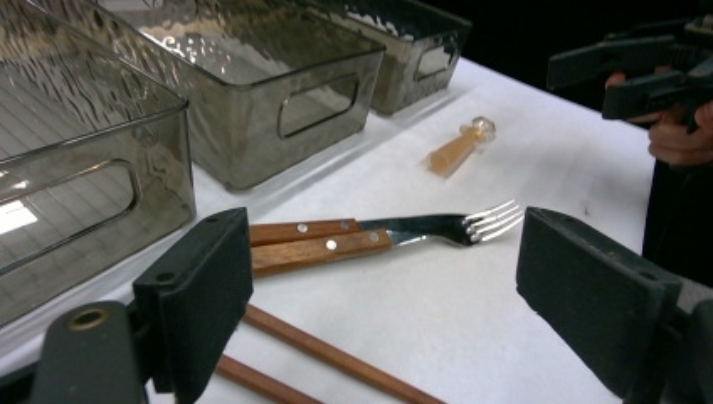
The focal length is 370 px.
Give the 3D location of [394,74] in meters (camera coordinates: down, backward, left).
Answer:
(-0.118, -0.338, -0.035)

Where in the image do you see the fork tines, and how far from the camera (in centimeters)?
(480, 223), 26.7 centimeters

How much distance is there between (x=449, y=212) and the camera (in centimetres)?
27.3

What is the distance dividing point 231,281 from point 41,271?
0.412ft

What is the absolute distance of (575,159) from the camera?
385 mm

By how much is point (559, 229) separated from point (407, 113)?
317mm

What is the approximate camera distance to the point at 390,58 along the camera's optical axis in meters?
0.331

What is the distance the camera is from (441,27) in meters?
0.431

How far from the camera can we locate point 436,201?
0.926ft

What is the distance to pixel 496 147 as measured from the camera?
36.8 cm

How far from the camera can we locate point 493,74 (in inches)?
21.11

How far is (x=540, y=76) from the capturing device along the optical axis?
2.198 feet

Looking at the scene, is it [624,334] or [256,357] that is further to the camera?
[256,357]

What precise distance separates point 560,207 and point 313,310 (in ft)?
0.774

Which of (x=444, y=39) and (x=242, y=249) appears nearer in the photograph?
(x=242, y=249)

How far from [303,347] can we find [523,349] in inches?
4.68

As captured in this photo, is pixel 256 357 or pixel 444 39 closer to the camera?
pixel 256 357

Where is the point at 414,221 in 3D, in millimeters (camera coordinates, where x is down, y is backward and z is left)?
(13, -253, -40)
